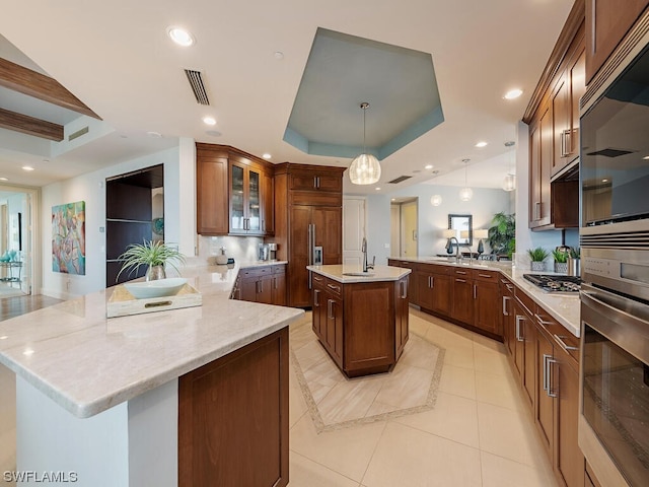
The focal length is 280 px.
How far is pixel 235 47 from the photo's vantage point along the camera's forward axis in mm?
1900

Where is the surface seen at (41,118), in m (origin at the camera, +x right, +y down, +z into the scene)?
(-4.02, -1.78, 3.95)

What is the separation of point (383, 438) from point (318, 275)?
1.75m

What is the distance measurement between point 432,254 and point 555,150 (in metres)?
5.96

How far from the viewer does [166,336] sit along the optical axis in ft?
3.06

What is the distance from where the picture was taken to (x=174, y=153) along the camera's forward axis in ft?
13.3

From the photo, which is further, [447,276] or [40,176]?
[40,176]

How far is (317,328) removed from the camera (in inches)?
129

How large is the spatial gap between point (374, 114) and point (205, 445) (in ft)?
12.3

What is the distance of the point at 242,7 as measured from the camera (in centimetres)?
157

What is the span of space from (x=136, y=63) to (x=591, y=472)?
3.30 meters

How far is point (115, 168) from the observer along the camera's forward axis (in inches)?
194

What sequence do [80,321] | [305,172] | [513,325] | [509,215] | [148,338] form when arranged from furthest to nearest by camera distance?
[509,215], [305,172], [513,325], [80,321], [148,338]

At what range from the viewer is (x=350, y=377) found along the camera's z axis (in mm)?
2500

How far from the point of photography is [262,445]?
1.11 metres

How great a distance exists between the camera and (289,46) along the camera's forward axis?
1894 mm

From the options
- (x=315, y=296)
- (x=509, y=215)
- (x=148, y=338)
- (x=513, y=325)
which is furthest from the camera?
(x=509, y=215)

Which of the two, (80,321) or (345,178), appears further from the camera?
(345,178)

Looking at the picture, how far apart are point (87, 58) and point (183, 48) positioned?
745 mm

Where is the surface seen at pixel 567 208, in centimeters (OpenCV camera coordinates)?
(200, -29, 229)

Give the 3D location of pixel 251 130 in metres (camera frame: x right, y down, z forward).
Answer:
(-0.88, -1.37, 3.38)

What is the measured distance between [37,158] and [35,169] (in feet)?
3.10

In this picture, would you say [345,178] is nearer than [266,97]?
No
